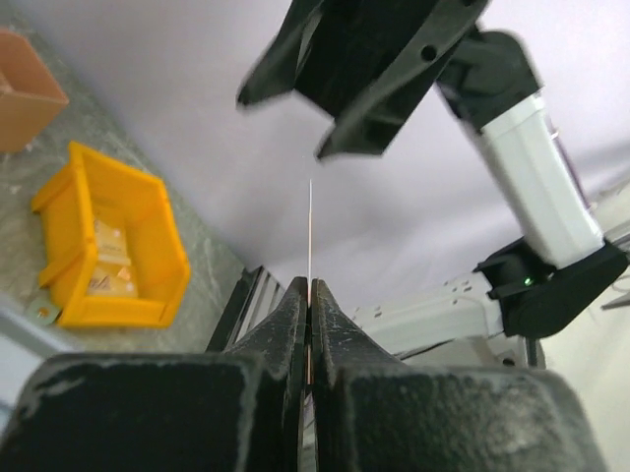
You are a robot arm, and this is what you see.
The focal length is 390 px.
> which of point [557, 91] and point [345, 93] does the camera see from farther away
Point [557, 91].
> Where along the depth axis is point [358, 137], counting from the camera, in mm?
231 mm.
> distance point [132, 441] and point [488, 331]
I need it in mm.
441 mm.
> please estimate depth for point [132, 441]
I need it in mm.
32 mm.
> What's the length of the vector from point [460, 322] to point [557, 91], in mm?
446 mm.
